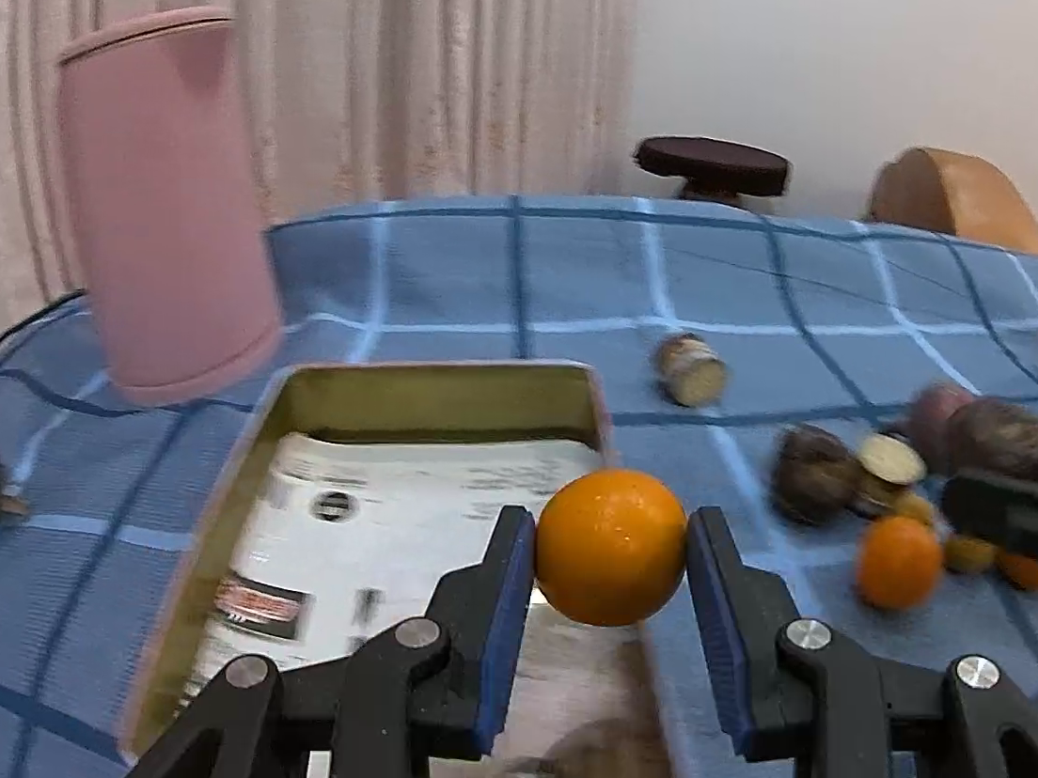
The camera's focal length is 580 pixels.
I need the width of the small jar at (691,374).
(a) 10cm
(b) 1cm
(c) 5cm
(d) 2cm
c
What's farther from the viewpoint: the small jar at (691,374) or the dark wrinkled fruit at (999,438)?
(a) the small jar
(b) the dark wrinkled fruit
a
